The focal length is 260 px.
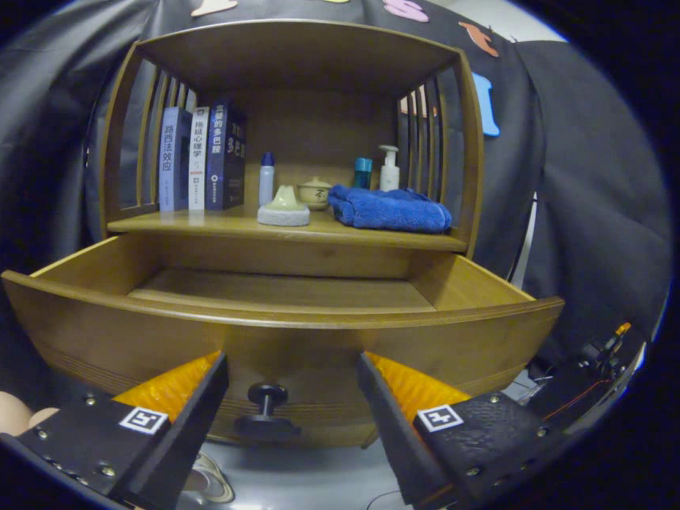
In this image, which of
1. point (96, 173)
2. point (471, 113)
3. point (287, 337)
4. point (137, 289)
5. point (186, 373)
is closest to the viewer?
point (186, 373)

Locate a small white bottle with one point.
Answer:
(266, 178)

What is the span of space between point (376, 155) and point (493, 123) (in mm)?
495

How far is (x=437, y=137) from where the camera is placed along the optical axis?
0.430m

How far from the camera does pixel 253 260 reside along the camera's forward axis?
444 millimetres

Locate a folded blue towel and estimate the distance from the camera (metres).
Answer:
(391,208), 0.363 metres

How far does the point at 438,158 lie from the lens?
435mm

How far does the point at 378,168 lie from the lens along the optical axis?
63.0 centimetres

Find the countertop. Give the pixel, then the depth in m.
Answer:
[227, 227], 0.310 m

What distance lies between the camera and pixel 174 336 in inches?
4.75

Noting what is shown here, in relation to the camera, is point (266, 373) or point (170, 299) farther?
point (170, 299)

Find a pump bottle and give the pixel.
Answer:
(390, 169)

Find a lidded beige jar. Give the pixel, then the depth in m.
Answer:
[314,192], 0.520 m

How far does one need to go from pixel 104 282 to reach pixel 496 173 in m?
1.042

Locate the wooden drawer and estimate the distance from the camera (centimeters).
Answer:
[283, 335], 13.0 centimeters

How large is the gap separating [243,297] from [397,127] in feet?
1.885

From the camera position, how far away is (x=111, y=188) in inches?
10.36

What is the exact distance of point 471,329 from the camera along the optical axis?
0.513 ft

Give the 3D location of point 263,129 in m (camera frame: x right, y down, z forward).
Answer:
(-0.178, -0.363, 0.563)

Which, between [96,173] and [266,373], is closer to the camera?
[266,373]

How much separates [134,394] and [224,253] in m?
0.389

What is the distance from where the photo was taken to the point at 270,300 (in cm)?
36.9

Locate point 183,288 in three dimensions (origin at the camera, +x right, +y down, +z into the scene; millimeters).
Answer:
(-250, 64, 364)
